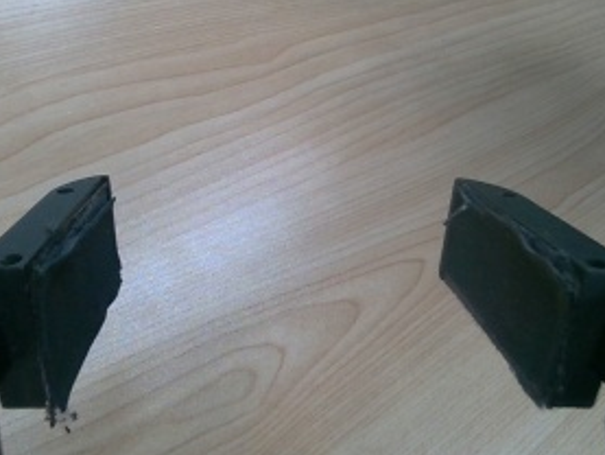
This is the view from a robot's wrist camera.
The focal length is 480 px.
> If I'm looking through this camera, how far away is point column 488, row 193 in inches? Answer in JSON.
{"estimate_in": 4.0}
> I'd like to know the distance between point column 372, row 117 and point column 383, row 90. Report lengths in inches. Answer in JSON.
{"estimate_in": 0.9}
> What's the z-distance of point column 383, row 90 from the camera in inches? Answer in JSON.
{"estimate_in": 10.0}
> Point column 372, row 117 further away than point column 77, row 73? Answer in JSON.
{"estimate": true}
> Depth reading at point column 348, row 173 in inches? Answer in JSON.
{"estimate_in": 8.6}
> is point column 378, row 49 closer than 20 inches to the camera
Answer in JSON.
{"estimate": true}
